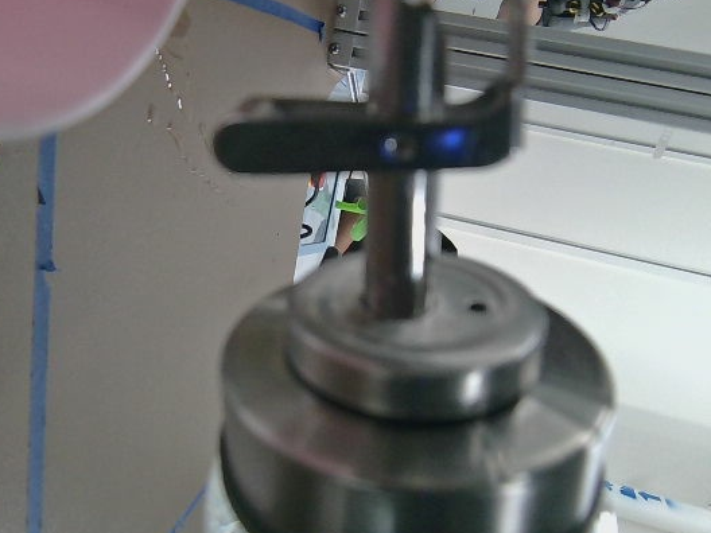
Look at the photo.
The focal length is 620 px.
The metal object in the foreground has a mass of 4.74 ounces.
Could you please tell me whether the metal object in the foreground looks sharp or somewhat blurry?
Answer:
Somewhat blurry
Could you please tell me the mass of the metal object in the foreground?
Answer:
4.74 ounces
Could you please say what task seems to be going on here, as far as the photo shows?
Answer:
Unclear, possibly handling a metal pourer
Estimate the extra distance from the camera to the spot at (414,397) compared with point (82,77).
Answer:
0.056 m.
How far from the camera would you say point (585,39) is?
Answer:
0.528 m.
Say which is more distant from the camera: point (292,170) or point (284,323).
Answer:
Point (284,323).
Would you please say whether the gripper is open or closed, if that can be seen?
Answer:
I can't tell, because no gripper fingers can be clearly made out in this photo.
